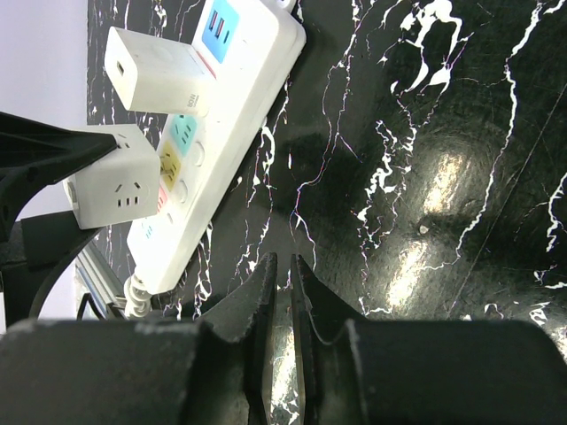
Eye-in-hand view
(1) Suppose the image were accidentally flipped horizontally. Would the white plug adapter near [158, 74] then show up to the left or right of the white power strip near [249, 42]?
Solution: right
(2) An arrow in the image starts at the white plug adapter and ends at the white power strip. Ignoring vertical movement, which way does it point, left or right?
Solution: right
